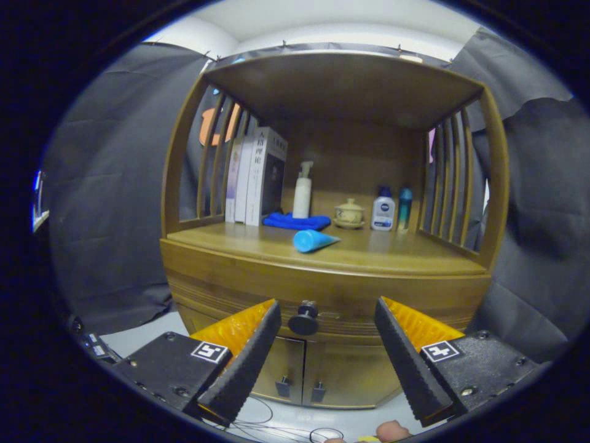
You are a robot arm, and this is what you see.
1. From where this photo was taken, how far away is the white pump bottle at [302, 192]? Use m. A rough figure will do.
about 0.54 m
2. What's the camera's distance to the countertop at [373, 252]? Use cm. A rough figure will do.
about 29 cm
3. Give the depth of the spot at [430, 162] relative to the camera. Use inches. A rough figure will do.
about 18 in
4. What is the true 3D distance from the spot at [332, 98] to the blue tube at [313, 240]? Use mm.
about 397 mm
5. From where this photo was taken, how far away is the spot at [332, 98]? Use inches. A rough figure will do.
about 15 in
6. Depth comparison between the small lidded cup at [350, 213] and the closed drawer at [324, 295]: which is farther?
the small lidded cup
